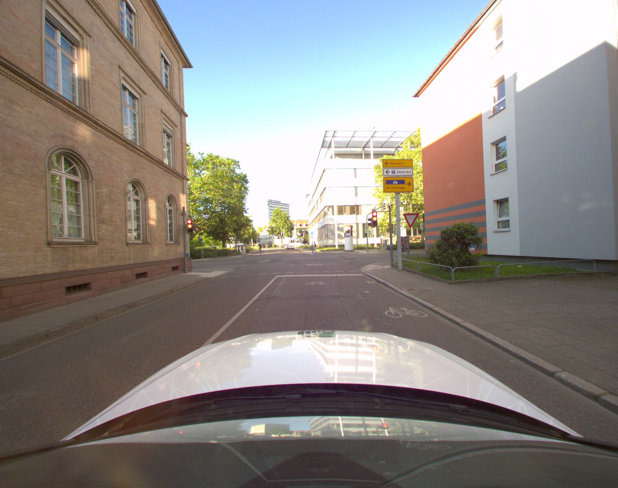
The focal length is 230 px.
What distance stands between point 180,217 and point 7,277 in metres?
9.12

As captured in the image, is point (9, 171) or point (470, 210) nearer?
point (9, 171)

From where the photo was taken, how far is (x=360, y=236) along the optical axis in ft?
157

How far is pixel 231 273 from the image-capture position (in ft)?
45.4

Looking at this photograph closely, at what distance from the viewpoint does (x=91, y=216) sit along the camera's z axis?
7.78 meters

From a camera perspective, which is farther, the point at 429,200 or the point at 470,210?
the point at 429,200

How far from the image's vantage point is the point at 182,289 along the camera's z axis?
30.4 feet

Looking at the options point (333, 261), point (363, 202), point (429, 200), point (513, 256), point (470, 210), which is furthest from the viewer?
point (363, 202)

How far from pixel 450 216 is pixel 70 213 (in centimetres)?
1772

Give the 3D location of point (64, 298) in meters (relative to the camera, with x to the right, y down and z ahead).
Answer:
(-7.03, 1.57, 6.55)

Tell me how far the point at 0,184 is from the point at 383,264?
15.2 meters

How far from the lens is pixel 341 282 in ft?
30.2

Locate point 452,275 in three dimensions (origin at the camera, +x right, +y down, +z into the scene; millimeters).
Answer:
(4635, 1066, 7717)

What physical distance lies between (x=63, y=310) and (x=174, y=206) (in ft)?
28.7

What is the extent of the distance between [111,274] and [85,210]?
2.32 meters

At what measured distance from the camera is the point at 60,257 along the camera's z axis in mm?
6630

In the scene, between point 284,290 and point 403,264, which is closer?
point 284,290

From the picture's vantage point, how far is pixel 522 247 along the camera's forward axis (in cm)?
1003

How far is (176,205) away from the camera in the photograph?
45.0ft

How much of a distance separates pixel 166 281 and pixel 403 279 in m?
10.4

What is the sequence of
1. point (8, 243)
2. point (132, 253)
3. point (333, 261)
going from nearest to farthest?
point (8, 243) → point (132, 253) → point (333, 261)

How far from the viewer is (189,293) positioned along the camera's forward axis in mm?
8328

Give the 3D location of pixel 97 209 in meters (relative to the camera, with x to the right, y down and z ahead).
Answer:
(-7.46, -1.13, 7.99)
